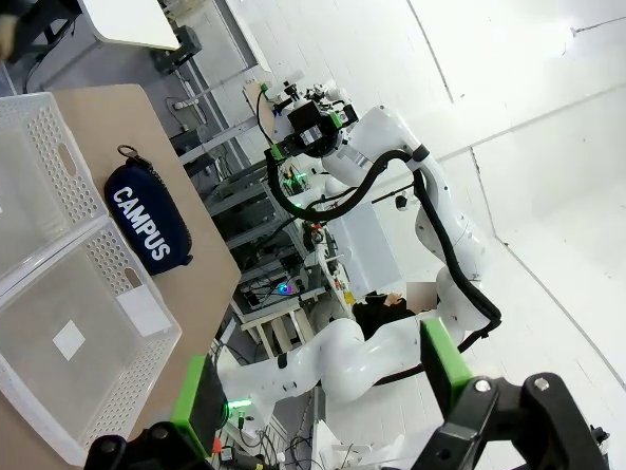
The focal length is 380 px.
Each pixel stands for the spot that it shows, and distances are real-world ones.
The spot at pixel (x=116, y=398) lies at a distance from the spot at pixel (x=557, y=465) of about 0.52 metres.
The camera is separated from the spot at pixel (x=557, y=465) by 0.07 metres.
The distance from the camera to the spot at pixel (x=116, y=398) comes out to 0.44 metres.
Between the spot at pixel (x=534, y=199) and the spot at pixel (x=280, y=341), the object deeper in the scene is the spot at pixel (x=534, y=199).
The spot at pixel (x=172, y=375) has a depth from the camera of 0.60 metres.
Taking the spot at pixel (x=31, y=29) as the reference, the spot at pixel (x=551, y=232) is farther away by 1.85 metres.
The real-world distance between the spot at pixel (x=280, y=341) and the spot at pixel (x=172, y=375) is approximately 2.45 metres.
